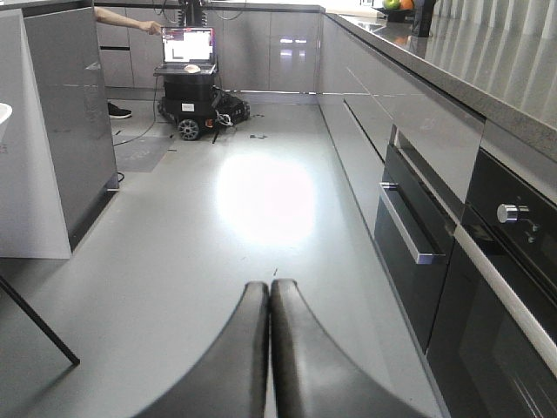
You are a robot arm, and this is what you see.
Query: Let me know the depth of the surface at x=231, y=231. Measure in centimetres. Just the number.
Result: 191
Query: Report the depth value at the surface at x=409, y=340. Measure in centimetres. Just the number.
Result: 136
Query: The surface at x=30, y=46 from the surface at x=231, y=231, distance, in centimetres? Just the number.
Result: 102
Query: What's the depth to the surface at x=281, y=161, in centimetres? Just the number.
Result: 266
Query: Camera-to-surface at x=30, y=46 range, in centimetres? Just the number.
Result: 137
